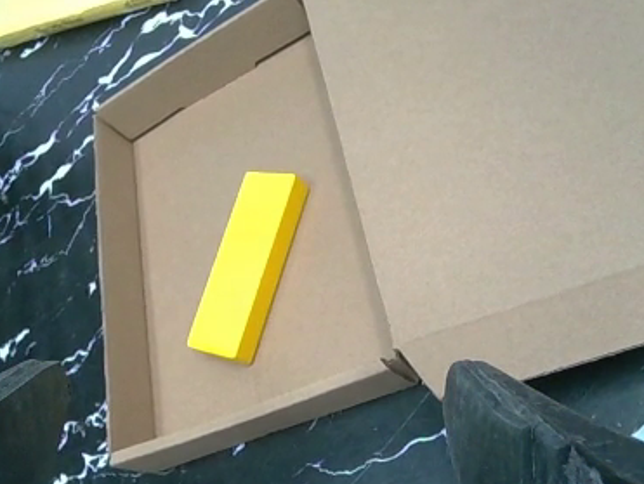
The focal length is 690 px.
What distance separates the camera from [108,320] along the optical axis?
1.036 ft

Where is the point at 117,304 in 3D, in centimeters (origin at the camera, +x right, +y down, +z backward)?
(-10.0, 3.0, -32.6)

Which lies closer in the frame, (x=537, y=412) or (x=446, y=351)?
(x=537, y=412)

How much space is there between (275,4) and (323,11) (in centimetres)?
3.3

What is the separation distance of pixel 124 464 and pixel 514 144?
0.200m

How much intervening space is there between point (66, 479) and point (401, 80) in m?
0.249

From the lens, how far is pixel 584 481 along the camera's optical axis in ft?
0.281

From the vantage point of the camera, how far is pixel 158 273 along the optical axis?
34.8cm

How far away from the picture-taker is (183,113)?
388mm

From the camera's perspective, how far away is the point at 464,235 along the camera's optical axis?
0.805 ft

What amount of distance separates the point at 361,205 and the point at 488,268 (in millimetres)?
57

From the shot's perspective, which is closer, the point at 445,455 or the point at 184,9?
the point at 445,455

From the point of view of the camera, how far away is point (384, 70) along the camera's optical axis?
293mm

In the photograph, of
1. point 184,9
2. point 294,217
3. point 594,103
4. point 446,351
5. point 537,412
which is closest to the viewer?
point 537,412

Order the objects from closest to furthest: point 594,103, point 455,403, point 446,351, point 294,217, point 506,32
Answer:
point 455,403 < point 446,351 < point 594,103 < point 506,32 < point 294,217

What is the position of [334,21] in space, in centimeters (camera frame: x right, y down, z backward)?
(0.5, -9.9, -31.7)

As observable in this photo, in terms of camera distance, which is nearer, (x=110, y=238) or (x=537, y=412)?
(x=537, y=412)

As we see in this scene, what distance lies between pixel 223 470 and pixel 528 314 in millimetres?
147

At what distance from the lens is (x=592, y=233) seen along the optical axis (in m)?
0.228

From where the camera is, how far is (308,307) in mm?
295

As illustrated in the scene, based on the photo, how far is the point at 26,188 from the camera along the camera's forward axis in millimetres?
444

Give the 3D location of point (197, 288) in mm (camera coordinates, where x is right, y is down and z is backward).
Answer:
(-61, 23, -331)

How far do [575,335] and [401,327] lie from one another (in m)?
0.057
